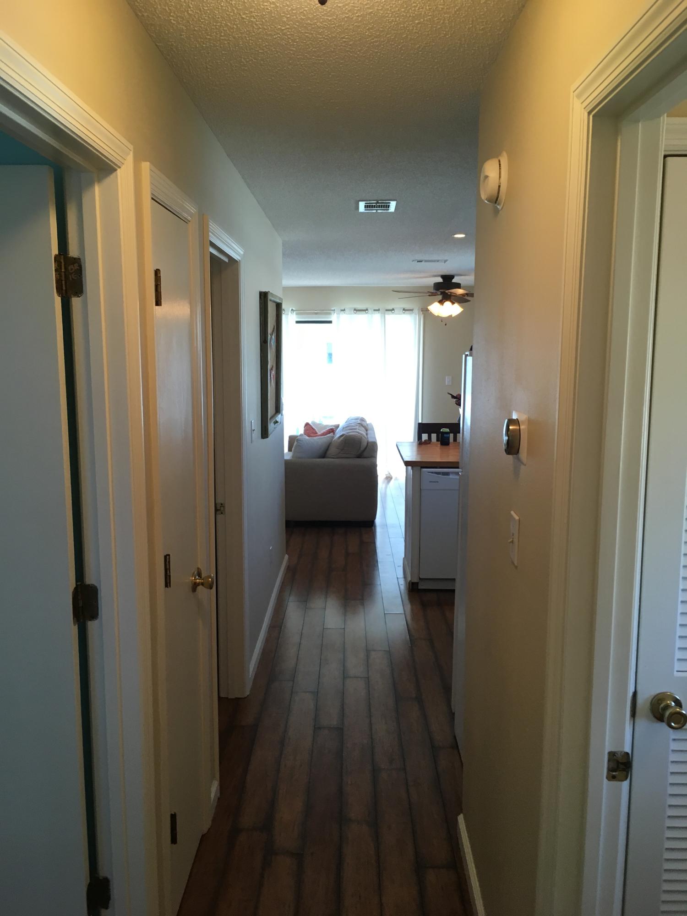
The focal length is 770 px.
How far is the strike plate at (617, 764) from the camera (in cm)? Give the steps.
Endpoints: (618, 750), (618, 782)
Real size ≈ 5.6 cm
Size in the image = 782 - 750 = 32 px
Distance = focal length * real size / size in the image = 770 * 5.6 / 32 = 134.8 cm
